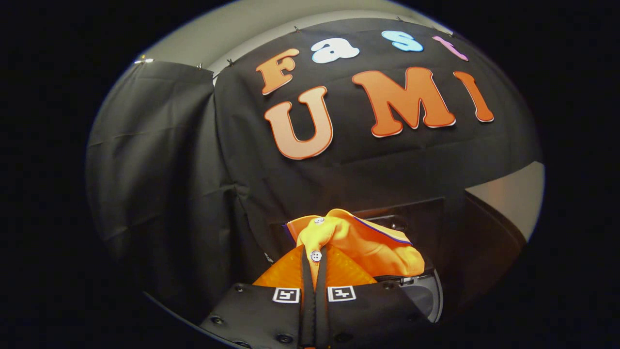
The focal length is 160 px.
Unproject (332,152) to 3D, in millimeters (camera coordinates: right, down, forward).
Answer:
(67, -103, 573)

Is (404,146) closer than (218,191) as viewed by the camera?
Yes

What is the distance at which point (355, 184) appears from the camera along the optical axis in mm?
570

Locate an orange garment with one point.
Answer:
(361,242)

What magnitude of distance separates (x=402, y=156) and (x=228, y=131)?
829 millimetres

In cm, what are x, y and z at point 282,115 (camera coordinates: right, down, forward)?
(-13.4, -29.8, 60.2)

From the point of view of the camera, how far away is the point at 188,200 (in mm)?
548

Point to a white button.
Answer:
[316, 256]

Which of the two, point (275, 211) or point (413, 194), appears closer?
point (413, 194)

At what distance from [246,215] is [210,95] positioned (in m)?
0.923

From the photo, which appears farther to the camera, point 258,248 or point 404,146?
point 258,248

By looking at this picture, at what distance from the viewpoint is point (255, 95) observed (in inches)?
25.55

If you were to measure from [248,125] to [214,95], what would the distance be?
51.5cm

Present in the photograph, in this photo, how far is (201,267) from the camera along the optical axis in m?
0.457

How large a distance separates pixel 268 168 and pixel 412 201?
24.35 inches

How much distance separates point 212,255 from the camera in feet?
1.718

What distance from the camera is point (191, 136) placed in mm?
609

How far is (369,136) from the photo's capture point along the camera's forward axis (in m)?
0.523

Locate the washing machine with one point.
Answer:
[417,218]

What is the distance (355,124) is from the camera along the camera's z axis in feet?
1.739
